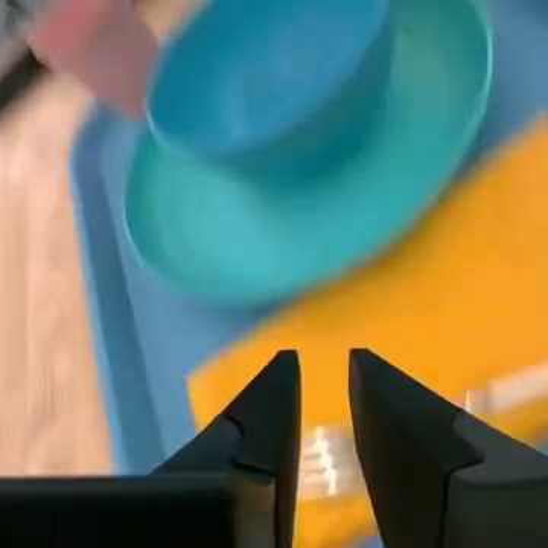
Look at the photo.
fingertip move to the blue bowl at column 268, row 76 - left 1.3 cm, up 7.0 cm, forward 25.3 cm
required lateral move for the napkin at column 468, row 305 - right
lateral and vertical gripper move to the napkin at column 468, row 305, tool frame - right 7.9 cm, down 3.2 cm
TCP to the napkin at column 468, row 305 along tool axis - 11.1 cm
